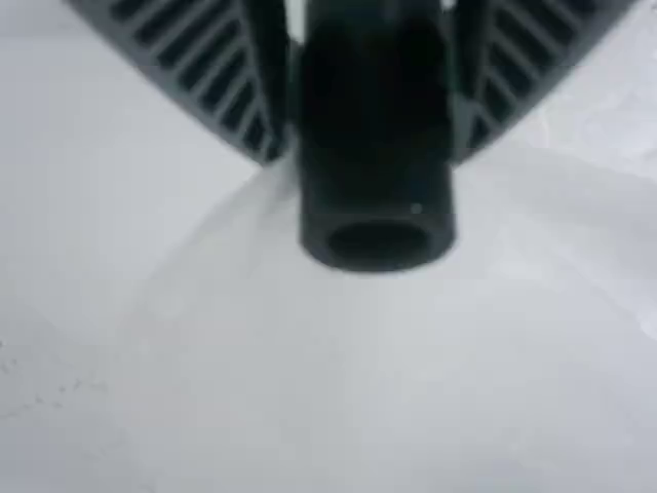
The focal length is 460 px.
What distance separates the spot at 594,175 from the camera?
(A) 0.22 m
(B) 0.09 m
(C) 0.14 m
(A)

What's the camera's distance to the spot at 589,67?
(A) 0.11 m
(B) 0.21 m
(B)

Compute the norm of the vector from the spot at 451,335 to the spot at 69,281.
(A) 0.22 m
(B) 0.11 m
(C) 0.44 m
(A)

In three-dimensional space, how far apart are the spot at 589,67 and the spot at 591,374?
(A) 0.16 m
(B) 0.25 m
(A)

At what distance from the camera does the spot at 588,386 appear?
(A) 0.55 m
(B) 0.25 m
(B)

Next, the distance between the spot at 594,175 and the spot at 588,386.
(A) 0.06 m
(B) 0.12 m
(B)

